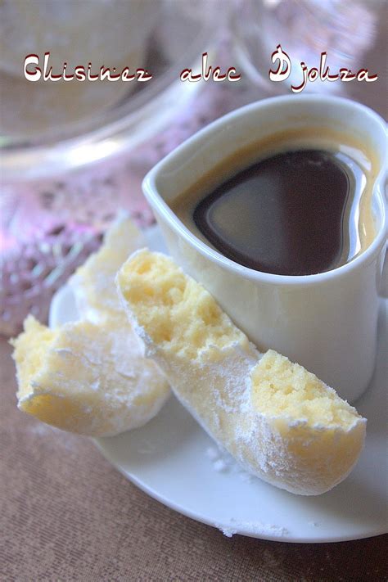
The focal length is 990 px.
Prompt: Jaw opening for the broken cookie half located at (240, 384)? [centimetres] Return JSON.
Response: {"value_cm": 2.3}

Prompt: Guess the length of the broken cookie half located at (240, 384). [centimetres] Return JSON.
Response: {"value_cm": 7.0}

